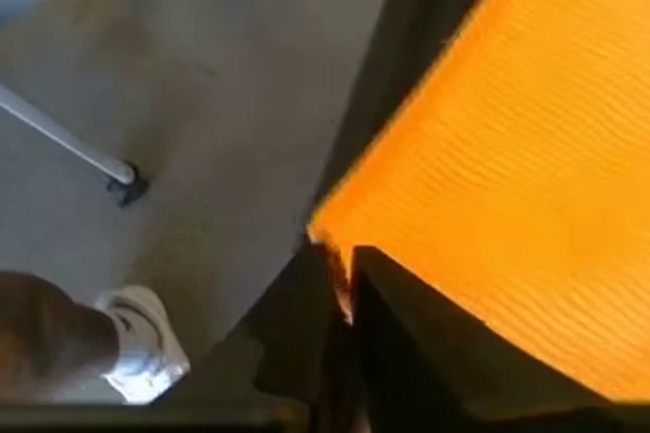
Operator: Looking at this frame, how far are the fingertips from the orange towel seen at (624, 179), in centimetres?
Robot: 5.7 cm.
